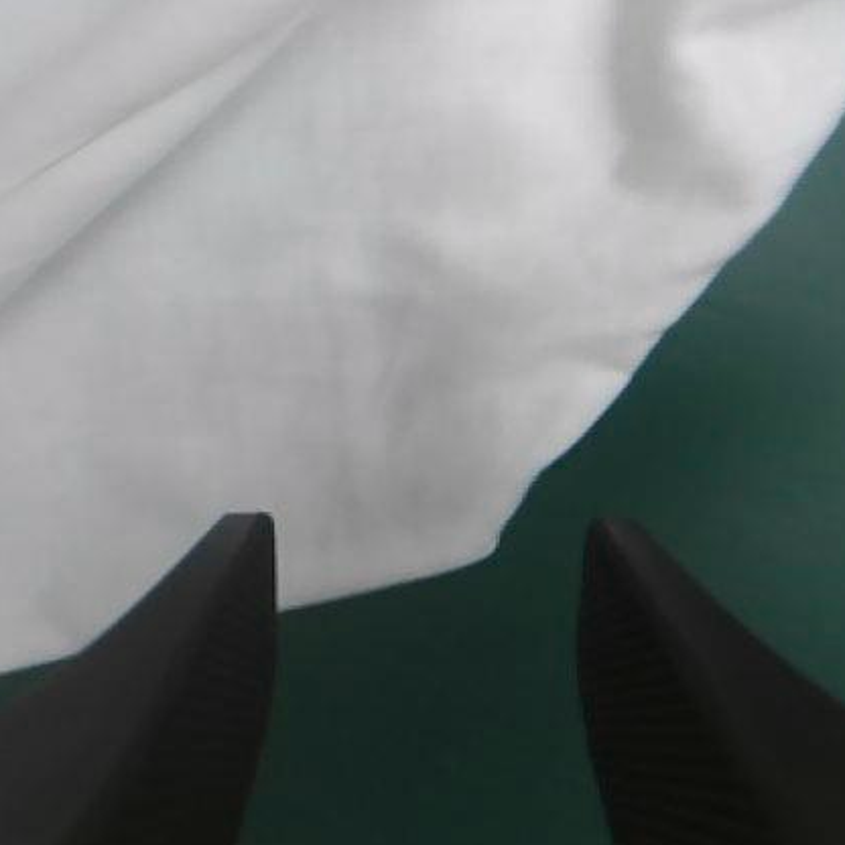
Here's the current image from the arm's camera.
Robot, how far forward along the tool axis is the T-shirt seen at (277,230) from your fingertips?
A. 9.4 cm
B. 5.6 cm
B
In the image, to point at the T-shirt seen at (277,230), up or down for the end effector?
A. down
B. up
B
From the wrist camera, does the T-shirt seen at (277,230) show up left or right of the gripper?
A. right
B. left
B
